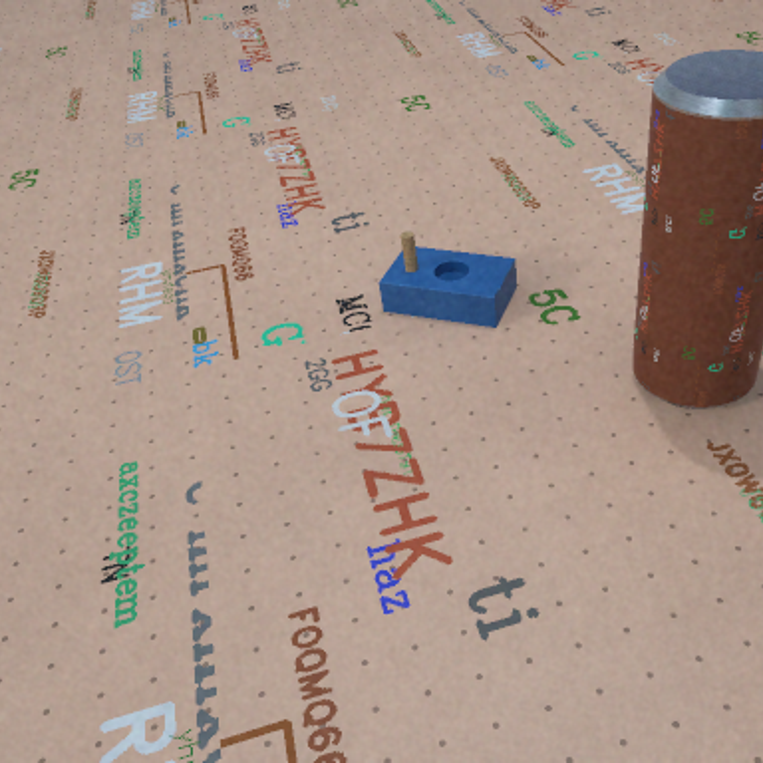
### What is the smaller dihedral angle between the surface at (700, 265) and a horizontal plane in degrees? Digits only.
90

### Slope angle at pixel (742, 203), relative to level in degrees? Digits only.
90

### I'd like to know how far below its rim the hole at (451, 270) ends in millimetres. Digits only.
6

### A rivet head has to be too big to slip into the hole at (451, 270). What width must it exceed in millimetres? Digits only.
18

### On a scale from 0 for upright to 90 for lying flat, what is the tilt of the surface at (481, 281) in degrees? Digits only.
90

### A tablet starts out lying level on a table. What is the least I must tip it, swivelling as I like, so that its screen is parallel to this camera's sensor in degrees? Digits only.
50

